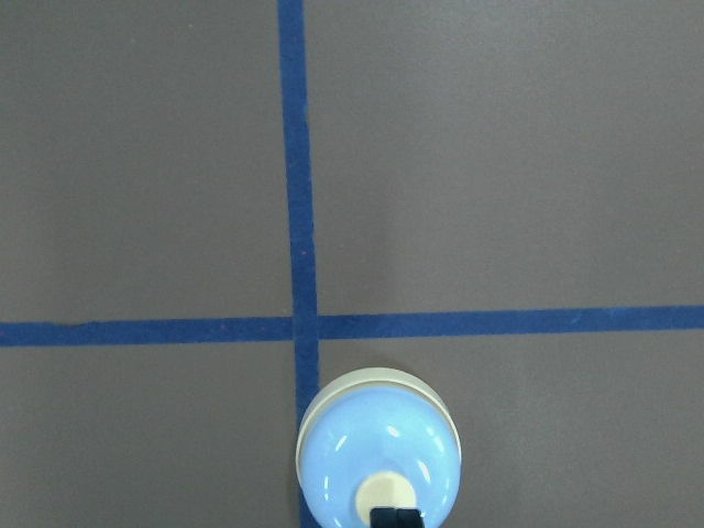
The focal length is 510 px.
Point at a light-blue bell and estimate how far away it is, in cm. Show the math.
Pixel: (381, 450)
Edges: (296, 447), (461, 447)
Size in the image = 461 - 296 = 165 px
True size ~ 6.2 cm
Depth = focal length * true size / size in the image = 510 * 6.2 / 165 = 19.2 cm
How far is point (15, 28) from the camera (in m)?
0.196
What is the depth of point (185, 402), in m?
0.209
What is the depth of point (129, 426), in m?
0.210
